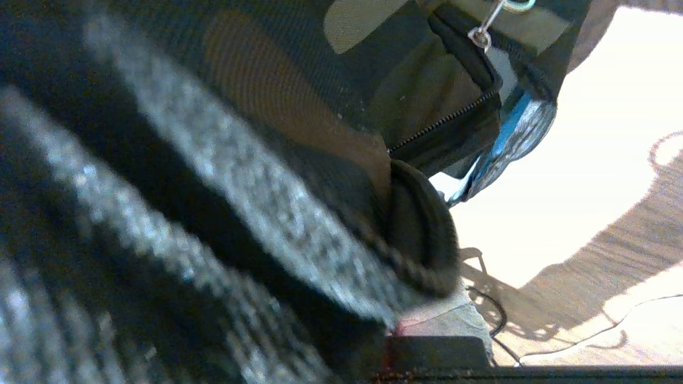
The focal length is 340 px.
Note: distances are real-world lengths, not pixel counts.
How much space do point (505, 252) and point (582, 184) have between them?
0.20 m

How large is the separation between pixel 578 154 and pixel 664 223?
138 mm

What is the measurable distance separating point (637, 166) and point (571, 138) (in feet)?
0.24

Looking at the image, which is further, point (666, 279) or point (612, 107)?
point (666, 279)

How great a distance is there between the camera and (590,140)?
14.97 inches

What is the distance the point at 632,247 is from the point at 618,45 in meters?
0.29

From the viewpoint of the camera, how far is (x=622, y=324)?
57.2 cm

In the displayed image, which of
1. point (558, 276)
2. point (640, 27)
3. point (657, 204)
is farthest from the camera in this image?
point (558, 276)

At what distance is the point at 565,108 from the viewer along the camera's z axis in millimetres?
370

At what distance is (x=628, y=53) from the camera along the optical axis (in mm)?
309

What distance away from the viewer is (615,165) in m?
0.39

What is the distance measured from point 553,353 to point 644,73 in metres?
0.66

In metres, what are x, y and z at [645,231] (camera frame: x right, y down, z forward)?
(0.384, 0.050, 0.430)

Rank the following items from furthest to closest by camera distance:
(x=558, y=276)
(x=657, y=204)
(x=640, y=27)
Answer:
1. (x=558, y=276)
2. (x=657, y=204)
3. (x=640, y=27)

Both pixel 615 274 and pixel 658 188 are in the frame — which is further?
pixel 615 274

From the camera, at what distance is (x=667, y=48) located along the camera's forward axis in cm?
29.4

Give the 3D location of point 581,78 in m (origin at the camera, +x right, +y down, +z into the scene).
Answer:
(0.240, -0.115, 0.342)

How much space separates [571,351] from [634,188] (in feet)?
1.57

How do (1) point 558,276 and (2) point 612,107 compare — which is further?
(1) point 558,276

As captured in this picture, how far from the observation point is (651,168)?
36.9 centimetres

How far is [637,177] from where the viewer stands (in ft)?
1.26

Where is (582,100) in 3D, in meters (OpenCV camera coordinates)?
(0.251, -0.096, 0.356)

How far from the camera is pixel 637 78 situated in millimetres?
318
